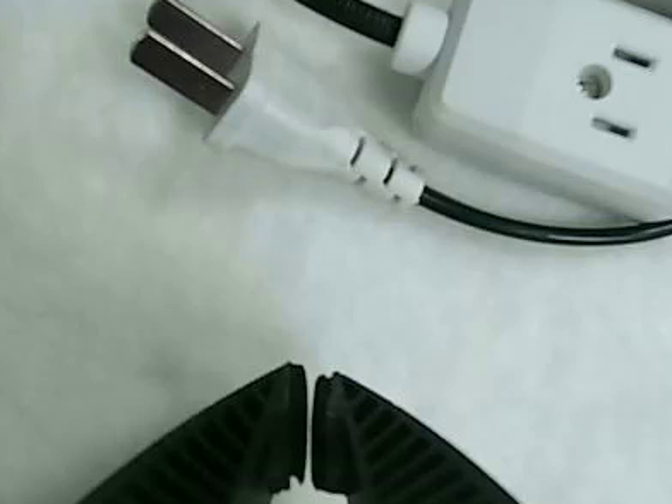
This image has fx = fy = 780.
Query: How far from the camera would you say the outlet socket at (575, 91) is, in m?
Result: 0.134m.
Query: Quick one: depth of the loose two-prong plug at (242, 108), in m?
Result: 0.137m.
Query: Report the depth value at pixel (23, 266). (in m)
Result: 0.142m.
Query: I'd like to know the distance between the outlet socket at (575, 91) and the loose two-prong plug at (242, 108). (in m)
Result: 0.057m.
